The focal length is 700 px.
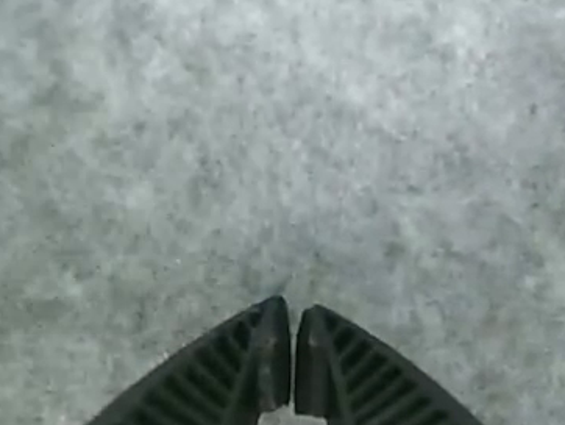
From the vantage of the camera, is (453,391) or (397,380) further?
(453,391)

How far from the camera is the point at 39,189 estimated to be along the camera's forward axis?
12.2cm

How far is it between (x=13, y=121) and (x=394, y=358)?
73mm

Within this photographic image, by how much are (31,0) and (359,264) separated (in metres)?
0.069

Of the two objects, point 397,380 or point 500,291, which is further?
point 500,291

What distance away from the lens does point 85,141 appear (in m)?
0.121

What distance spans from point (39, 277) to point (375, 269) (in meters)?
0.058

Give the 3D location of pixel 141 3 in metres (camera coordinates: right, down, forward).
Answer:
(-0.023, -0.034, 0.117)

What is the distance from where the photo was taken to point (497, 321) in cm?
12.8

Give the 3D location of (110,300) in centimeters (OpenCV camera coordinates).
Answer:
(-3.0, 1.5, 12.6)

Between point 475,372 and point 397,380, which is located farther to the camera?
point 475,372

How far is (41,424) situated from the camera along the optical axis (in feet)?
0.424

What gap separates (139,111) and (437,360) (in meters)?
0.069

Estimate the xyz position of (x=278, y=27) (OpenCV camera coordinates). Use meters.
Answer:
(-0.001, -0.031, 0.118)

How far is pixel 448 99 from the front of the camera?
12.1 centimetres

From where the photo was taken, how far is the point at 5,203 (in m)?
0.123

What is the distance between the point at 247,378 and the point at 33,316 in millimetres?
42

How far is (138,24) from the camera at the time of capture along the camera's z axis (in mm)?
118

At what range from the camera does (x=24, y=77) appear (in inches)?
4.69

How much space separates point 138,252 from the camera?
12.5 centimetres

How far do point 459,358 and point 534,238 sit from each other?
0.026 metres
